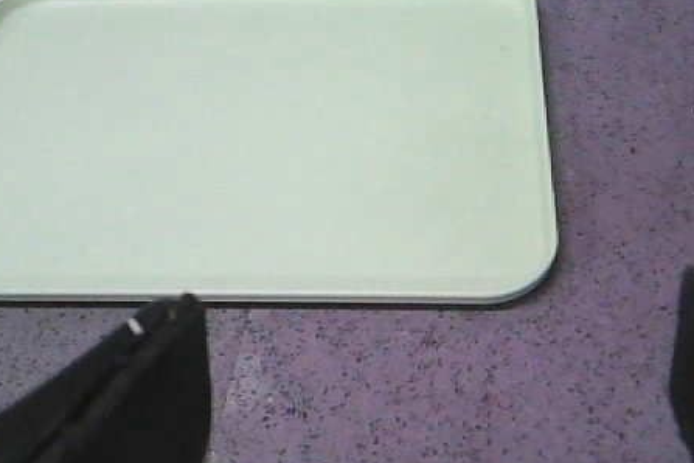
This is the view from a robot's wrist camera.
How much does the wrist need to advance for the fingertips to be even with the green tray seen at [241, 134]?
30.6 cm or so.
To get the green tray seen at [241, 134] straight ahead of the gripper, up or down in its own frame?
It's down in the gripper's frame.
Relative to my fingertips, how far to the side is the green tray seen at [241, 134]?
About 10.6 cm to the left.
